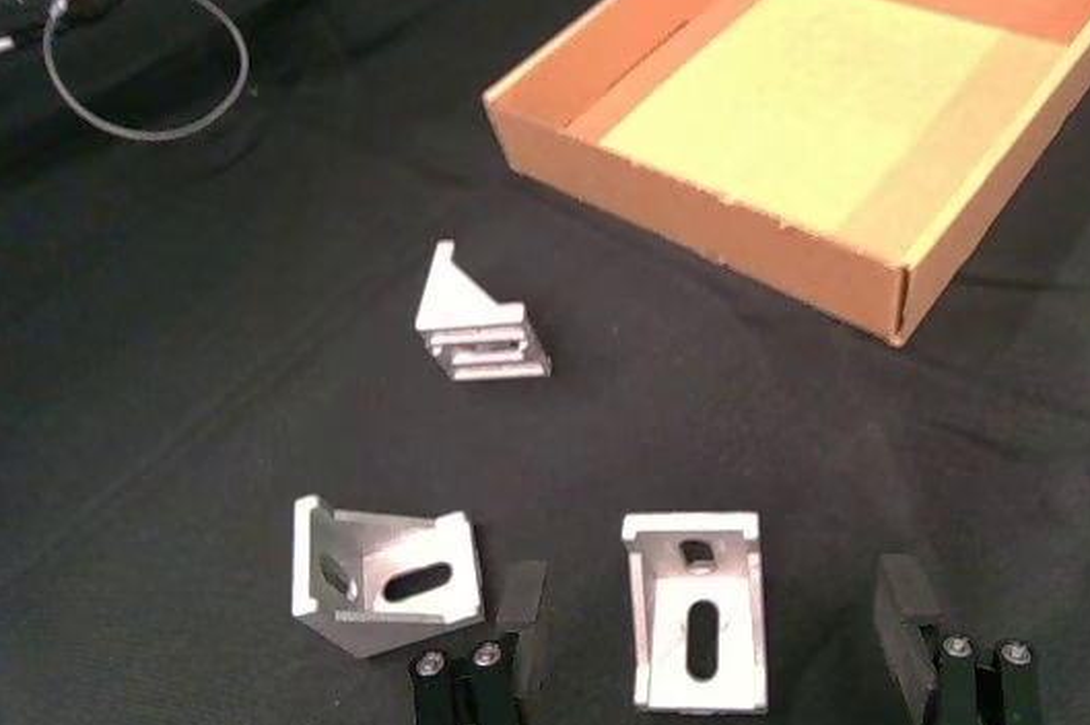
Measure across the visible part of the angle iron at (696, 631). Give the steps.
Actual size ≈ 5.4 cm
Edge pixels: (691, 513), (700, 713)
Size in pixels = √((700 − 691)² + (713 − 513)²) = 200 px
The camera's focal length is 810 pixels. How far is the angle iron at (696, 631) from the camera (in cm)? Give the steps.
Distance = focal length × actual size ÷ size in pixels = 810 × 5.4 ÷ 200 = 21.9 cm
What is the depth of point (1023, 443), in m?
0.255
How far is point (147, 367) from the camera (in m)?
0.332
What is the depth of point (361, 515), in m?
0.244
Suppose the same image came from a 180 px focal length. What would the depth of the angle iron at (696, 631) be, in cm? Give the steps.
Distance = focal length × actual size ÷ size in pixels = 180 × 5.4 ÷ 200 = 4.9 cm
